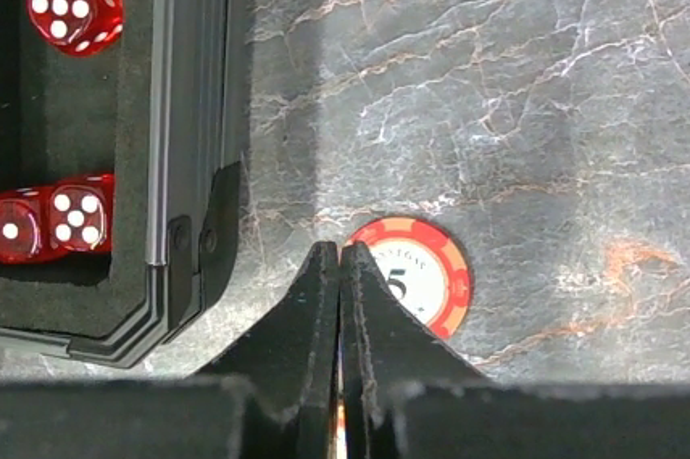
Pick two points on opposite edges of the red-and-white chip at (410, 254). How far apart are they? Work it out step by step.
Real size ≈ 3.6 cm
Opposite edges: (376, 220), (466, 310)
Apparent size = √((466 − 376)² + (310 − 220)²) = 127 px
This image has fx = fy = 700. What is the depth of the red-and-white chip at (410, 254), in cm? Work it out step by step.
Depth = focal length × real size ÷ apparent size = 700 × 3.6 ÷ 127 = 19.8 cm
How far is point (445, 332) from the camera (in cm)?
20.0
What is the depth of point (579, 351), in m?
0.193
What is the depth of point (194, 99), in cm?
16.9
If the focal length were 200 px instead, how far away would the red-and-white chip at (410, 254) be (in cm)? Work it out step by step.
Depth = focal length × real size ÷ apparent size = 200 × 3.6 ÷ 127 = 5.7 cm
